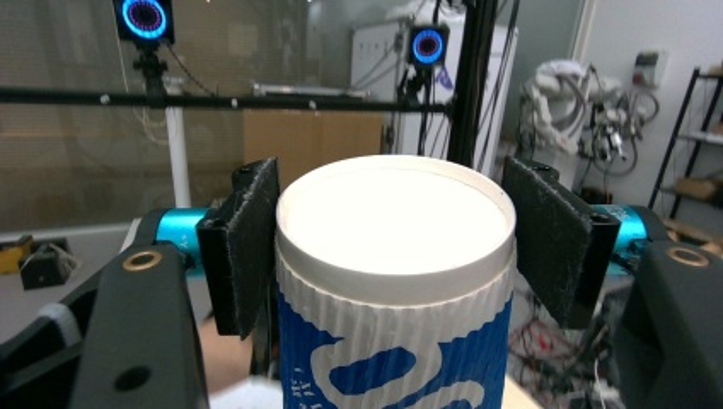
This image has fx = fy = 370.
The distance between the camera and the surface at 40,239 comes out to 2.0 m.
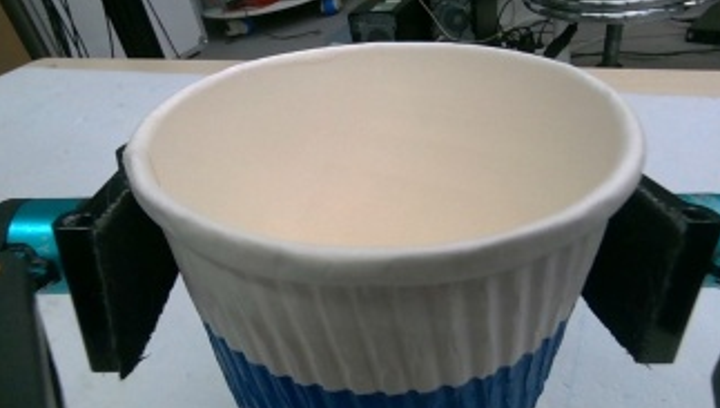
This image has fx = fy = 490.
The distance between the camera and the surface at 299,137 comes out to 0.1 m.
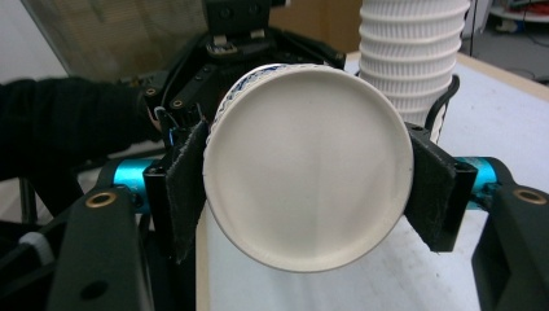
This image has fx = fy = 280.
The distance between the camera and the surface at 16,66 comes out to 1.9 m.
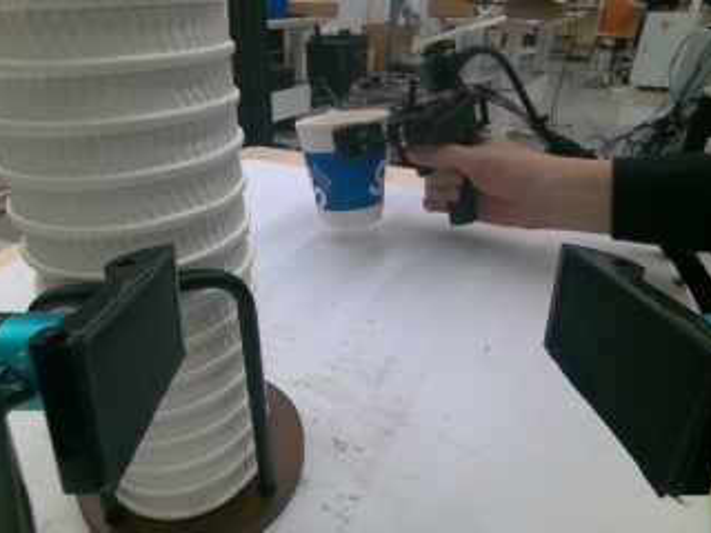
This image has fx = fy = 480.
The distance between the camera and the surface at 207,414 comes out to 0.2 m.
